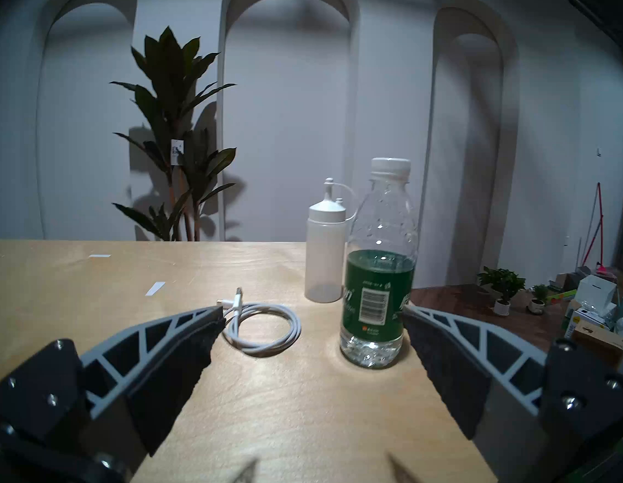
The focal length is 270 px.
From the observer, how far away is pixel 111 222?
5.289ft

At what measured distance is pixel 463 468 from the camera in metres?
0.142

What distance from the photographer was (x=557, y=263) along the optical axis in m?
2.169

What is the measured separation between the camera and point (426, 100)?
157.8cm

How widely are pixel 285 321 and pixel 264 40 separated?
1.813 metres

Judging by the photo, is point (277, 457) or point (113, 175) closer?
point (277, 457)

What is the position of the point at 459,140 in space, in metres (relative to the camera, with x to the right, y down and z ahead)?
(1.118, -0.765, 1.889)

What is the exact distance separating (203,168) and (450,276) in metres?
2.061

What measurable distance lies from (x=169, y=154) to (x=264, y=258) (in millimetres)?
1067

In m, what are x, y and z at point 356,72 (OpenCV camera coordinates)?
(0.268, -1.003, 1.489)

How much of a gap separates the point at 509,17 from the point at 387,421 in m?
2.659

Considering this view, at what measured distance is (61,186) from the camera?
1489mm

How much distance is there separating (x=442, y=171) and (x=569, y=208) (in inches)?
54.75

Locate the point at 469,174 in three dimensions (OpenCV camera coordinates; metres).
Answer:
(1.239, -0.529, 1.977)

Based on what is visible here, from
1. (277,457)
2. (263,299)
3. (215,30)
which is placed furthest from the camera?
(215,30)

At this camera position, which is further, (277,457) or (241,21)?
(241,21)

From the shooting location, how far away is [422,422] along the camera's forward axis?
18.2cm

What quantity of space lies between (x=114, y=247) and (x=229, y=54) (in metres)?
1.509

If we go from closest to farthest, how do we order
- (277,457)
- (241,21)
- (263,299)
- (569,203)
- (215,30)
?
(277,457) < (263,299) < (215,30) < (241,21) < (569,203)

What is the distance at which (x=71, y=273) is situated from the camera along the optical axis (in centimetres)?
39.8

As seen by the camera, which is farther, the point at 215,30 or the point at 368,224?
the point at 215,30

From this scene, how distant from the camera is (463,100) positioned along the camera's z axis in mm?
1814

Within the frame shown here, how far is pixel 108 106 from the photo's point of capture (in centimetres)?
142.4
